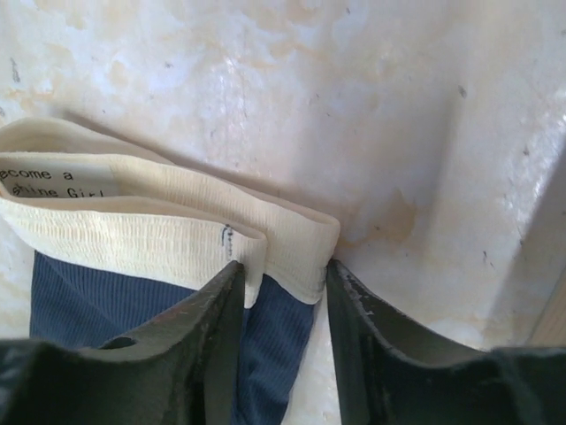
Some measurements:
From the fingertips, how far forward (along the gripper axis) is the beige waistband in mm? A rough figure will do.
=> Roughly 12mm.
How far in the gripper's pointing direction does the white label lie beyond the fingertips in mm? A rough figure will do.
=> Roughly 30mm.
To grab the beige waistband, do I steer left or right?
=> Left.
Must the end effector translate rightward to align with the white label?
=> No.
